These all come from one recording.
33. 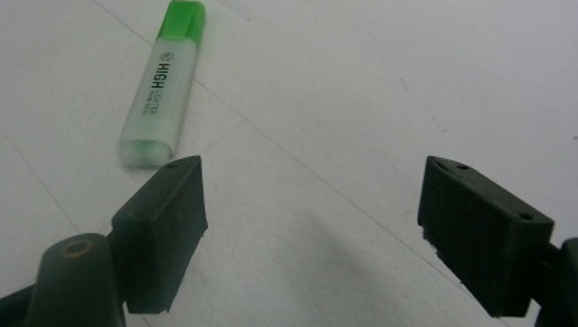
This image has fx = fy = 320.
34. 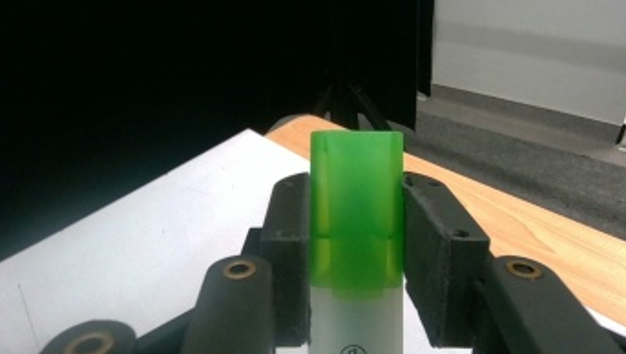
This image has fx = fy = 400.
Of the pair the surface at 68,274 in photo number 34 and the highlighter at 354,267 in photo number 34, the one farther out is the surface at 68,274 in photo number 34.
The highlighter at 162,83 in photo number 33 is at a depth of 165 millimetres.
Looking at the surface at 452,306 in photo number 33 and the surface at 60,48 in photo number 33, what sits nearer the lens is the surface at 452,306 in photo number 33.
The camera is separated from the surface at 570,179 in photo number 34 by 1307 millimetres.
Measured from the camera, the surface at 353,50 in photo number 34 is 1381 millimetres away.
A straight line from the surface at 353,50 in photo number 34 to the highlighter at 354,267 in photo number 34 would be 1384 millimetres long.
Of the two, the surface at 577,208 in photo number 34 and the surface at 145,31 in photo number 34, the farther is the surface at 577,208 in photo number 34.
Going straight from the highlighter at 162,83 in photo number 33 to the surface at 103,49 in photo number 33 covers 67 millimetres.
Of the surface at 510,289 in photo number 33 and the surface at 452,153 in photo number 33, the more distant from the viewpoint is the surface at 452,153 in photo number 33.
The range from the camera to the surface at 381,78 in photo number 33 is 199 millimetres.
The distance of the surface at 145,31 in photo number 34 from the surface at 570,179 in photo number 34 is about 1334 millimetres.
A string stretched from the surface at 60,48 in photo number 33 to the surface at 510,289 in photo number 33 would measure 248 millimetres.
